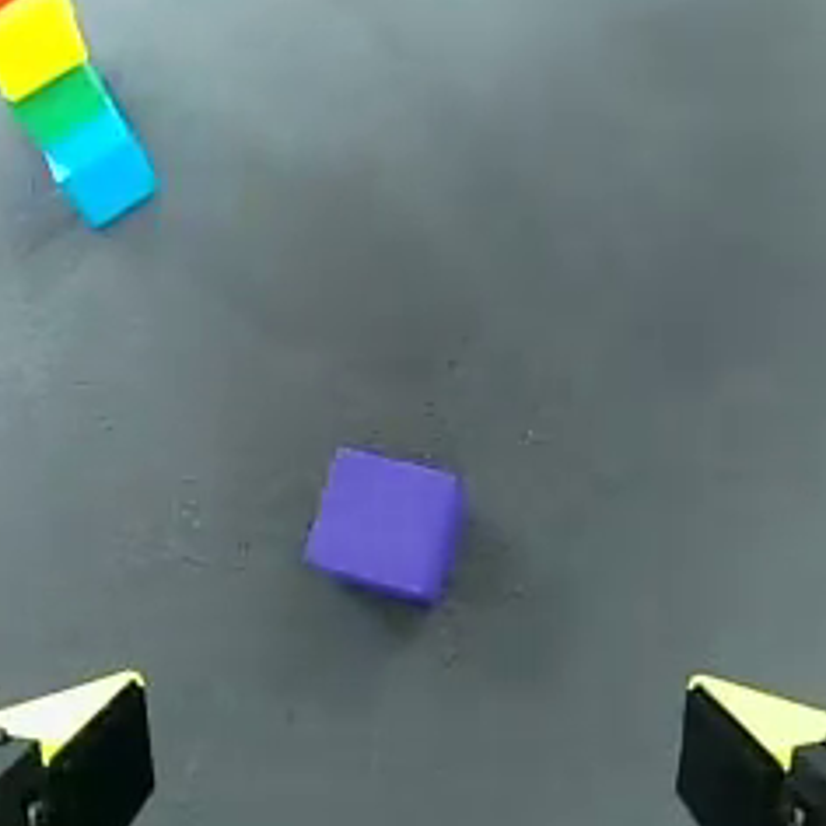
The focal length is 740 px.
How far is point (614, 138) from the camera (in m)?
0.24
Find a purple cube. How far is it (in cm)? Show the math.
Location: (386, 519)
Opposite edges: (319, 505), (456, 546)
Span in the image = √((456 - 319)² + (546 - 505)²) = 143 px
Physical span ≈ 3.4 cm
Depth = focal length × physical span / span in the image = 740 × 3.4 / 143 = 17.6 cm
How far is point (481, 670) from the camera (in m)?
0.19
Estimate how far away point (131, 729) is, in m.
0.10
